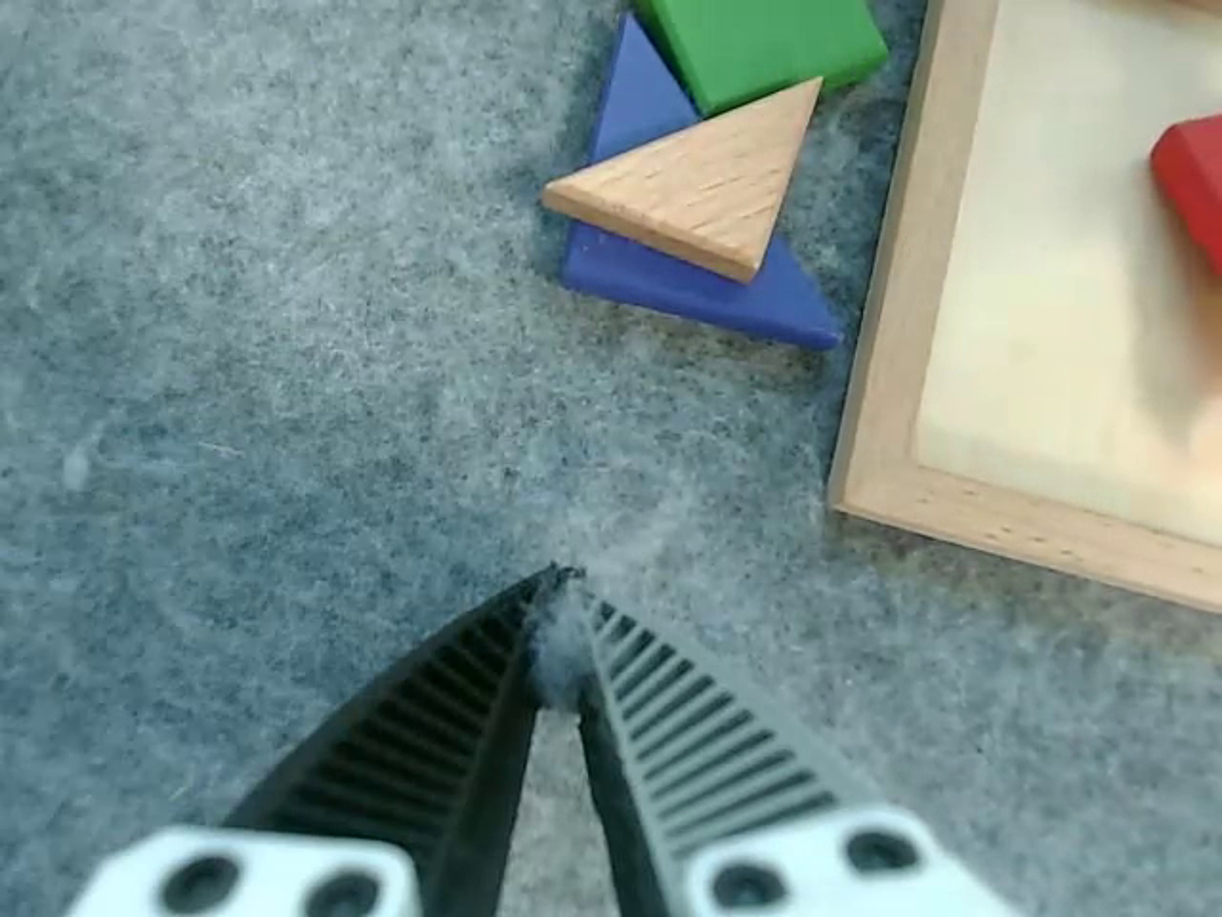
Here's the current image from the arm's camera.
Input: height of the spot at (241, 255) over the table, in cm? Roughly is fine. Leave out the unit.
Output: 0
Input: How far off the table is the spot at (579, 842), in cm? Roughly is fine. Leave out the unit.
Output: 0
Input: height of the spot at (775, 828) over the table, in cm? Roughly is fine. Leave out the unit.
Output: 6
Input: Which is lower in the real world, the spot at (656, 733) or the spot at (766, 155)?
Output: spot at (766, 155)
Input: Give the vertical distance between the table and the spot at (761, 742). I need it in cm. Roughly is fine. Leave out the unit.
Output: 5
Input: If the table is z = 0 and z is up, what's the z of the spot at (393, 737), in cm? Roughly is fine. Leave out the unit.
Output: 4
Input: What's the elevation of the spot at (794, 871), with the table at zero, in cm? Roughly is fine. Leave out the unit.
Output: 7
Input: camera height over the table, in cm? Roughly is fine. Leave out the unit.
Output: 14
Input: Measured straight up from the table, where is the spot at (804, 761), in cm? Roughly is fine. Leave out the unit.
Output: 5
